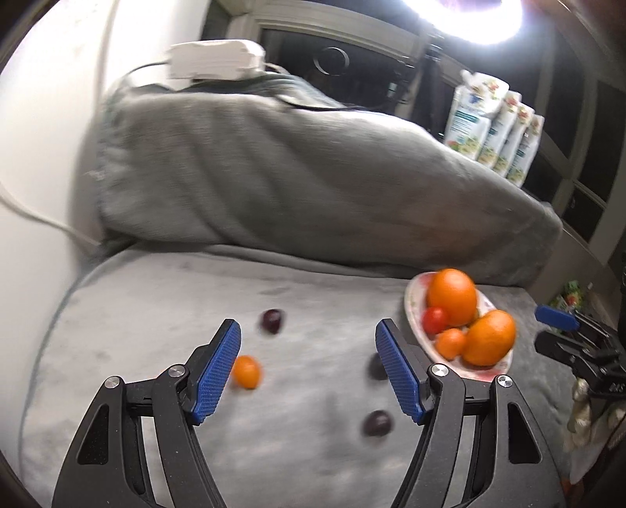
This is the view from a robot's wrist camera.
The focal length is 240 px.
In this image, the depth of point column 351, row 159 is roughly 9 inches.
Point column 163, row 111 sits 7 inches from the camera.
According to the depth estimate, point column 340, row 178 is 9 inches from the camera.
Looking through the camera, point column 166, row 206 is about 10 inches away.
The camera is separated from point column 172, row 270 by 10 inches.
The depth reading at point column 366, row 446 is 6 inches.
